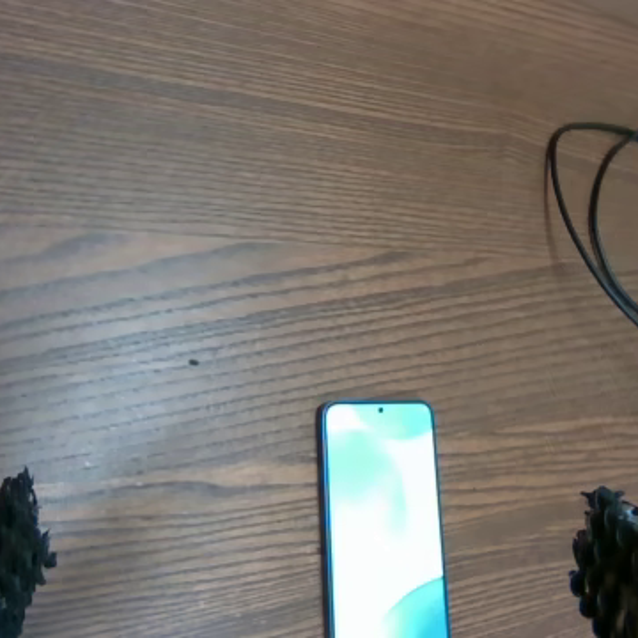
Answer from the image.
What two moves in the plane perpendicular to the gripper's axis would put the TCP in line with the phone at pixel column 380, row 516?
Right 34 mm, down 164 mm.

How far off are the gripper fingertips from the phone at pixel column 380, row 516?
236 mm.

